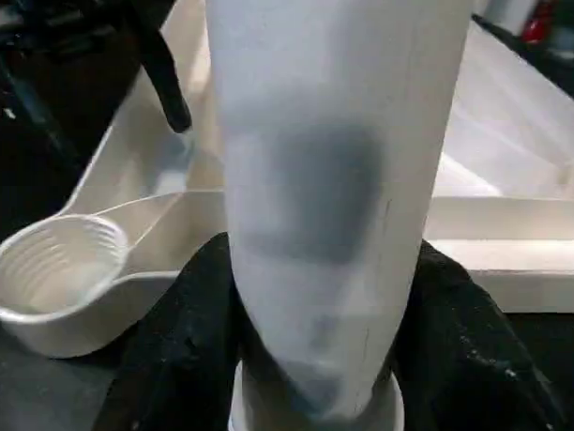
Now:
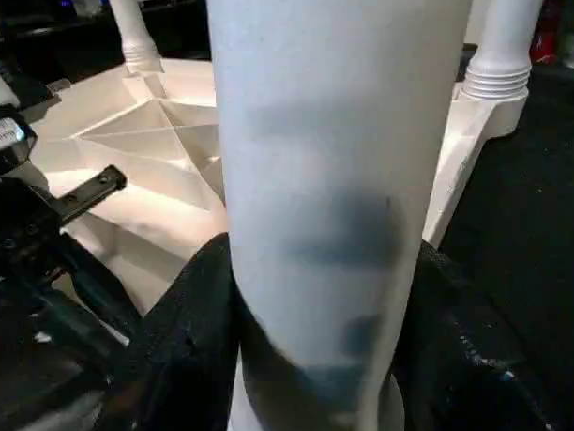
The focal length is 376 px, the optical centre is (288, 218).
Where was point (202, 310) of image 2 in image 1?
on the gripper
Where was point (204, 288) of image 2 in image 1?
on the gripper
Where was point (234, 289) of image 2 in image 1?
on the gripper
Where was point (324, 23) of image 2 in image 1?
out of view
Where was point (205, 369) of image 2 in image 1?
on the gripper
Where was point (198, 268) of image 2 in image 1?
on the gripper
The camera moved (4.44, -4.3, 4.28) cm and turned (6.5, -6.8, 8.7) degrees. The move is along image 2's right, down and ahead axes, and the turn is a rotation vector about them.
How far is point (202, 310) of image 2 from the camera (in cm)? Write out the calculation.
In image 1: it moves with the camera, so can't triangulate
Depth ~ 7.3 cm
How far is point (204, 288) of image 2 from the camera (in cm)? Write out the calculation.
In image 1: it moves with the camera, so can't triangulate
Depth ~ 7.7 cm
